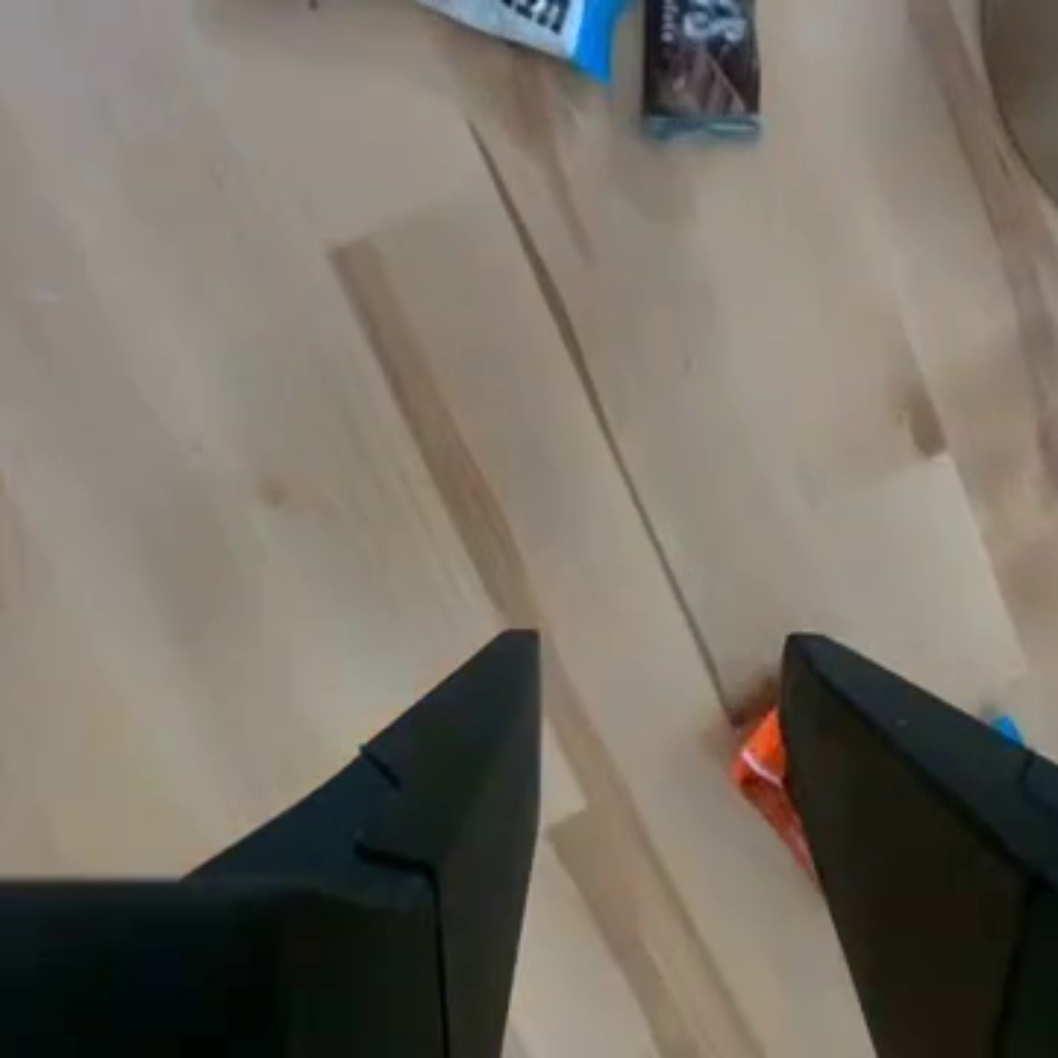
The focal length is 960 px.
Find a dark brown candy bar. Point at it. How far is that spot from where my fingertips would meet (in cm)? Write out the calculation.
Where the fingertips would meet: at (690, 686), depth ≈ 10.9 cm
Dark brown candy bar: at (677, 83), depth ≈ 22.3 cm
Ahead = object depth − fingertip depth = 22.3 − 10.9 = 11.4 cm
Right of the fingertips ≈ 0.8 cm
Down from the fingertips ≈ -12.1 cm
Distance = √(ahead² + right² + down²) = √(11.4² + 0.8² + (-12.1)²) = 16.6 cm
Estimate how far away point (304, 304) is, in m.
0.224
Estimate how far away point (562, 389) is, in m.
0.239
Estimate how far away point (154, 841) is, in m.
0.230
